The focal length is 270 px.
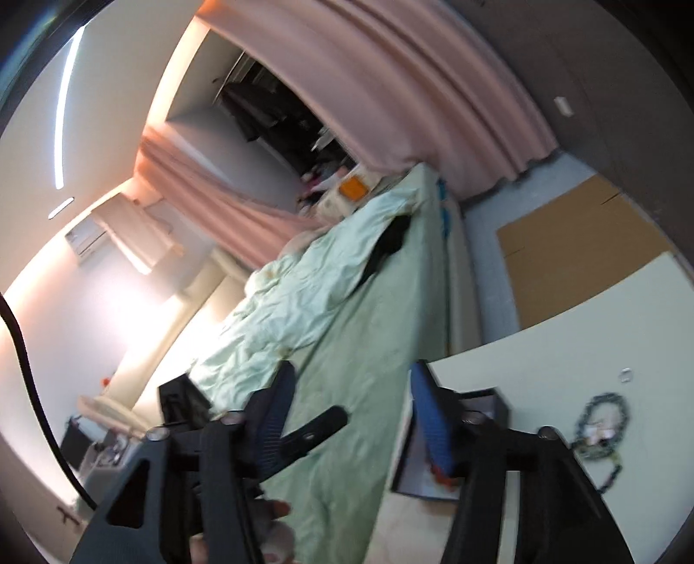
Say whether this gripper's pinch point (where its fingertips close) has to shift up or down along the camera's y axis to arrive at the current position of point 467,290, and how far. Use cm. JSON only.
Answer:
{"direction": "up", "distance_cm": 6.5}

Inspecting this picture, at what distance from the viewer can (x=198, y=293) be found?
2.118 m

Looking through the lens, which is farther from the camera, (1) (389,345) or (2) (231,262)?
(2) (231,262)

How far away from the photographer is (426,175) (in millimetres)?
1221

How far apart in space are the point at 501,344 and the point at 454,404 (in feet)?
0.923

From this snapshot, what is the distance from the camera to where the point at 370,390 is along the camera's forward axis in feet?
1.494

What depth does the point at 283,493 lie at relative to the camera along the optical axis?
0.397 meters

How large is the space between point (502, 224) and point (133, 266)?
9.008ft

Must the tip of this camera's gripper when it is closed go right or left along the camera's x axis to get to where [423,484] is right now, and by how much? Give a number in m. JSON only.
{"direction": "right", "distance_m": 0.080}

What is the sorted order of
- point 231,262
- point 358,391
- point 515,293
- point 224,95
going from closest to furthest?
point 358,391
point 515,293
point 224,95
point 231,262

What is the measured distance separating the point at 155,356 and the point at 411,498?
2.133 m

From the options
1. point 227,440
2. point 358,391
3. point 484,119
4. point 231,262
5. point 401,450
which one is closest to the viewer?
point 227,440

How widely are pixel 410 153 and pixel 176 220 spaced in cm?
228.8

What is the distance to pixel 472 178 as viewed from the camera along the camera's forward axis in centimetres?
136.2

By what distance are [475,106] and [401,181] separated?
2.055 feet

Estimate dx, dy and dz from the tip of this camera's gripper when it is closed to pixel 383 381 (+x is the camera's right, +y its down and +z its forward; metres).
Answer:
(0.055, 0.106, 0.320)

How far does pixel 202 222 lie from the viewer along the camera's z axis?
2154 millimetres

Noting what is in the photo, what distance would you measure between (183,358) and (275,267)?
1.116 m

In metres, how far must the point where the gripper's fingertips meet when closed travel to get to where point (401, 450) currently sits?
0.184

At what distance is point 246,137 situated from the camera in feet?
5.747

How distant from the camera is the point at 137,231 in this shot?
175.5cm

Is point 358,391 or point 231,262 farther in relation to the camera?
point 231,262

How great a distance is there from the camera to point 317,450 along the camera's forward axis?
0.436m

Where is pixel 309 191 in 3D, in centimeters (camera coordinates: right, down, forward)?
(-39.2, -100.1, 233.7)

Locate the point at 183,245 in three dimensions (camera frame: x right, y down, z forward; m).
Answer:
(-1.619, -0.515, 2.191)

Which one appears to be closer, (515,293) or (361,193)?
(515,293)

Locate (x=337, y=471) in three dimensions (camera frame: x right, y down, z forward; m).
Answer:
(-0.022, 0.276, 0.365)
